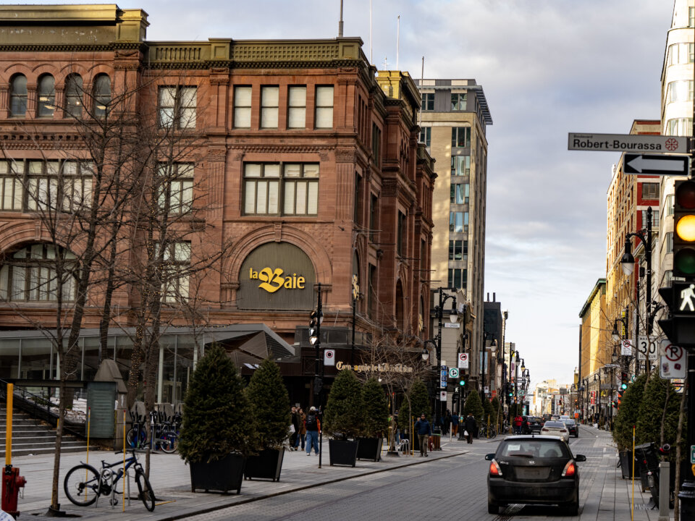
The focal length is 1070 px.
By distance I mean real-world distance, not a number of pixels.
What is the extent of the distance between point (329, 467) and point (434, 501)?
10813 millimetres

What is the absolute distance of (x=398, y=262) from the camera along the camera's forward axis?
7422 cm

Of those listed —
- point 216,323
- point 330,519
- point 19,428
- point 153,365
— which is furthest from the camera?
point 216,323

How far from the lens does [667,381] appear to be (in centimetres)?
2564

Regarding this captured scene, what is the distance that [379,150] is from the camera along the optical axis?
234ft

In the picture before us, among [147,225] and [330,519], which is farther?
[147,225]

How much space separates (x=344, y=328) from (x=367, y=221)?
823cm

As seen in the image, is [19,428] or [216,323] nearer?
[19,428]

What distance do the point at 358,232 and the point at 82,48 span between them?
763 inches

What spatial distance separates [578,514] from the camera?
2021 centimetres

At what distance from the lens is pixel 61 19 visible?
62.3 meters

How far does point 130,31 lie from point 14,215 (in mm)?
12601

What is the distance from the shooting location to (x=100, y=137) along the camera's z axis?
27.5 m

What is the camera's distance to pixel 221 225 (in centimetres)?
6137

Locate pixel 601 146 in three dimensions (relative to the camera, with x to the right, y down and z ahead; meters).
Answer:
(3.24, -1.45, 13.70)

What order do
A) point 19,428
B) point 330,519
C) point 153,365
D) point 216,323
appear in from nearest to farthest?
point 330,519 < point 19,428 < point 153,365 < point 216,323

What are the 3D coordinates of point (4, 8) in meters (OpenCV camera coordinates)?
(-20.40, -15.02, 63.59)

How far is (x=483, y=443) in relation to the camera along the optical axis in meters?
65.9

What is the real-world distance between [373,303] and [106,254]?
89.6ft

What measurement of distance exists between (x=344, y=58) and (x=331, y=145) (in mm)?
5042

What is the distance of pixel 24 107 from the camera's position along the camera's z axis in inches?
2483

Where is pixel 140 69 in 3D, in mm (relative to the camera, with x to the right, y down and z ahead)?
(-11971, -11048, 61952)

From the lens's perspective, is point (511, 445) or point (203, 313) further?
point (203, 313)
